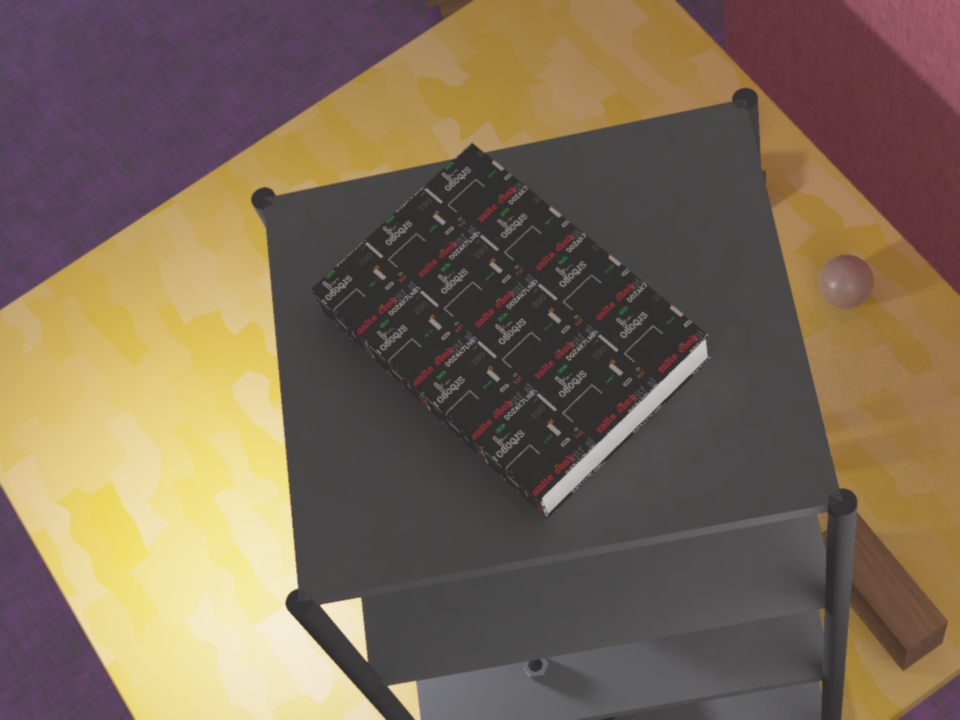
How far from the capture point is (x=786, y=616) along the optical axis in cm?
146.8

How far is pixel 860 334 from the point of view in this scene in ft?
5.91

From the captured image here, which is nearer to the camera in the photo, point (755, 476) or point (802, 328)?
point (755, 476)

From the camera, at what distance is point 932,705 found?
2290 mm

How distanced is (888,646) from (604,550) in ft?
2.09

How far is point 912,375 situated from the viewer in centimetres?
177.3

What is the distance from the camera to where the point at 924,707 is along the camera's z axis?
229.0 centimetres

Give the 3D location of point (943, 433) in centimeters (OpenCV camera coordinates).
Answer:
(46.4, 7.4, 174.1)

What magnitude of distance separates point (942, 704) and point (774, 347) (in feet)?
4.31

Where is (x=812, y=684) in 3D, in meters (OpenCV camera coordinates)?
(0.314, 0.307, 1.643)

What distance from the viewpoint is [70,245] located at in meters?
2.83

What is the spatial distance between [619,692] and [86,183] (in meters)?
1.71

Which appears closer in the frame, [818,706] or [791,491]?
[791,491]

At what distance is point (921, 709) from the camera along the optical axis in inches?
90.15

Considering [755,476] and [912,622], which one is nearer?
[755,476]

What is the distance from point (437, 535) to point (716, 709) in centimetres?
62.9

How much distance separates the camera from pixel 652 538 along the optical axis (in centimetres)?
109.2
